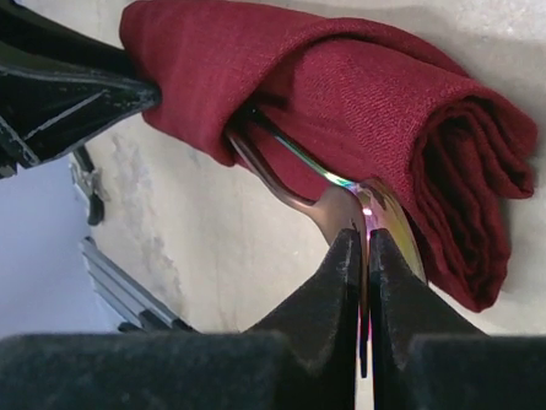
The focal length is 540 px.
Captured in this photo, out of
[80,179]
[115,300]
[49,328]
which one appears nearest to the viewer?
[80,179]

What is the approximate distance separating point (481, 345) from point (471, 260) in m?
0.15

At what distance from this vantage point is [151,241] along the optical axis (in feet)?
1.69

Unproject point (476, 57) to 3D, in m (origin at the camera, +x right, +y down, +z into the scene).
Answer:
(0.066, -0.048, 0.163)

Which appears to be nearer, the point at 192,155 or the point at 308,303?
the point at 308,303

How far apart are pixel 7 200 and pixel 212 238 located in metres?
0.39

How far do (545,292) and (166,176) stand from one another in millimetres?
314

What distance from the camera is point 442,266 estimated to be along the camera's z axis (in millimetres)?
167

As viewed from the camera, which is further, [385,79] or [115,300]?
[115,300]

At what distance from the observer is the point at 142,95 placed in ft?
1.06

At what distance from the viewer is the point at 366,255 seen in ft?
0.41

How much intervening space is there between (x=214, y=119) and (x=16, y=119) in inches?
4.98

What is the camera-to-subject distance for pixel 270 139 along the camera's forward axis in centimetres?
23.8

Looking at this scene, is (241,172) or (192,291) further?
(192,291)

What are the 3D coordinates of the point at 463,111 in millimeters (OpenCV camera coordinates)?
(56, -28, 150)

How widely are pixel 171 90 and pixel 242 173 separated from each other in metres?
0.06

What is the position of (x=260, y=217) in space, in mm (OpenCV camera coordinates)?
(-6, 7, 324)

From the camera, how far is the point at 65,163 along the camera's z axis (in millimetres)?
705

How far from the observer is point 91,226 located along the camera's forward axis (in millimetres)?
690

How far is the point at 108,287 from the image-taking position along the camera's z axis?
71.1 cm

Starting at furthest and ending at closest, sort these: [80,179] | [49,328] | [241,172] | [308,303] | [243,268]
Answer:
[49,328]
[80,179]
[243,268]
[241,172]
[308,303]

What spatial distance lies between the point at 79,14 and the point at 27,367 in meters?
0.48

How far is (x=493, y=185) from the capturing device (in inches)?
6.30
